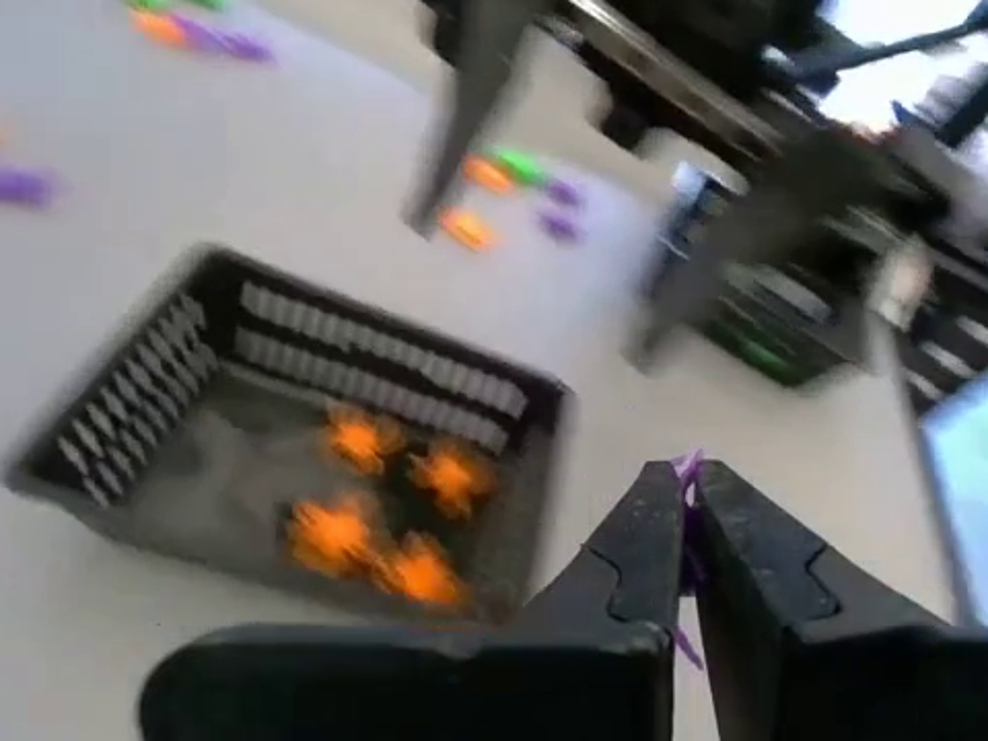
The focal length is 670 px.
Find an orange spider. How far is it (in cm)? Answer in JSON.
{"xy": [453, 472], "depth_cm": 29.4}
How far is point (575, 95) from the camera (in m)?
0.571
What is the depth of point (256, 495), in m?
0.257
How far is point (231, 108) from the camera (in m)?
0.385
